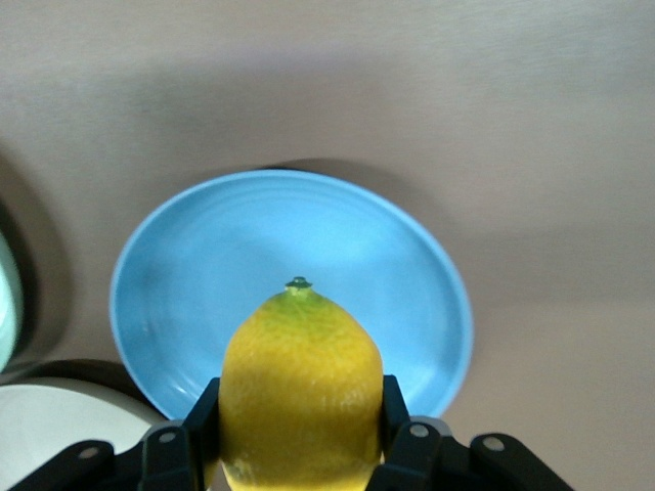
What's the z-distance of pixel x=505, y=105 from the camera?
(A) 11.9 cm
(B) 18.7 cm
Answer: B
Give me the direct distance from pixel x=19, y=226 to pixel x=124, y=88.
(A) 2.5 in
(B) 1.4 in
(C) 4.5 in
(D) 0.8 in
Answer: C
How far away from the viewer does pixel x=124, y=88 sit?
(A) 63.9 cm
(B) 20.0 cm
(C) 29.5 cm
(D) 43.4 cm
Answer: B
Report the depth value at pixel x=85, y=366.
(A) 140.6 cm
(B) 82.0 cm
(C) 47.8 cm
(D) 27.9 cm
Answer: D
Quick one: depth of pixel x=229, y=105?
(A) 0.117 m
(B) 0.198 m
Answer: B
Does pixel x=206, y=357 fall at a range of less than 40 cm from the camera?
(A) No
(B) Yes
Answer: B
